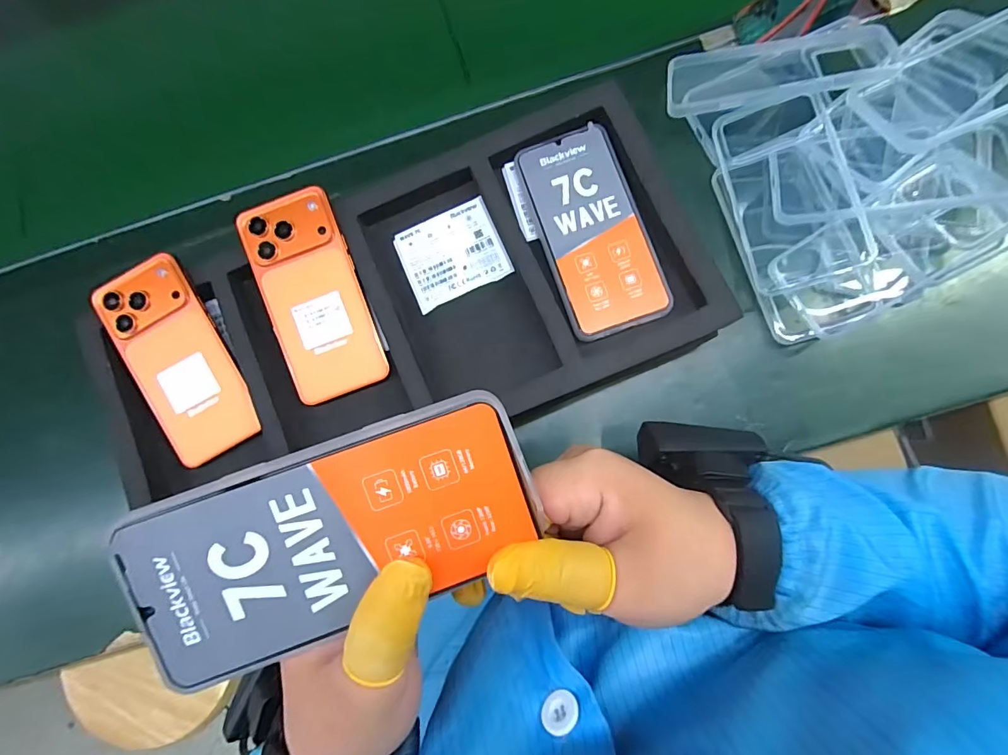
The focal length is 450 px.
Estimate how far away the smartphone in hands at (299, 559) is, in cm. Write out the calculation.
Edges: (134, 614), (527, 466)
Physical size parallel to the image plane ≈ 17.5 cm
Apparent size = √((527 − 134)² + (614 − 466)²) = 420 px
Distance from the camera = focal length × physical size ÷ apparent size = 450 × 17.5 ÷ 420 = 18.8 cm
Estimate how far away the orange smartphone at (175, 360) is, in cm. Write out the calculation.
Edges: (128, 270), (228, 449)
Physical size parallel to the image plane ≈ 16.5 cm
Apparent size = √((228 − 128)² + (449 − 270)²) = 205 px
Distance from the camera = focal length × physical size ÷ apparent size = 450 × 16.5 ÷ 205 = 36.2 cm
